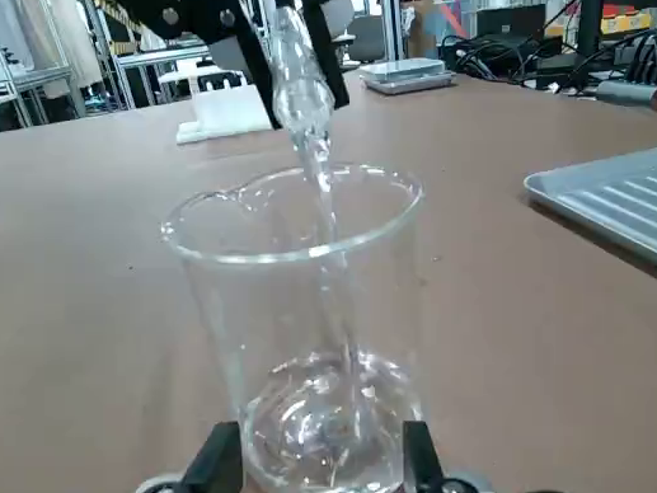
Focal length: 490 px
Between the test tube located at (x=295, y=78) and the point at (x=464, y=24), which is at greater depth?
=> My answer is the point at (x=464, y=24).
Would you say the point at (x=653, y=374) is behind the point at (x=322, y=472), depth-wise, from the camera's view?
=> yep
Where along the depth axis is the point at (x=586, y=244), counting from the camera?
=> It's 0.300m away.
What's the camera depth reading for the point at (x=558, y=153)?
=> I'd say 0.473m.
How much distance separates the camera from the point at (x=608, y=57)?
=> Its depth is about 0.889m.
Depth estimate for the point at (x=201, y=240), please.
=> It's 0.150m away.
Roughly how far is the test tube located at (x=295, y=78) from the point at (x=586, y=244) in the actual scene?
=> About 0.211m, straight-line.
